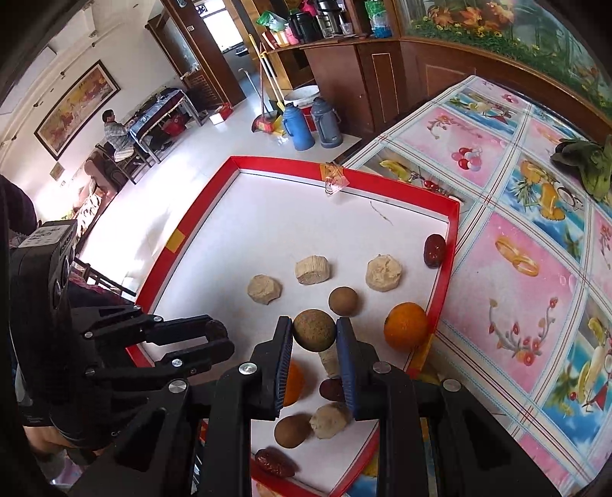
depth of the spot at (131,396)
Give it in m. 0.082m
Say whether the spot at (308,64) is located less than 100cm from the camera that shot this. No
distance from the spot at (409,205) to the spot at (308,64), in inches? 82.3in
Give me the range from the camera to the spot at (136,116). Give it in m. 2.336m
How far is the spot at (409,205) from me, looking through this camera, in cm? 19.7cm
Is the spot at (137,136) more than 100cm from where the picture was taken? Yes
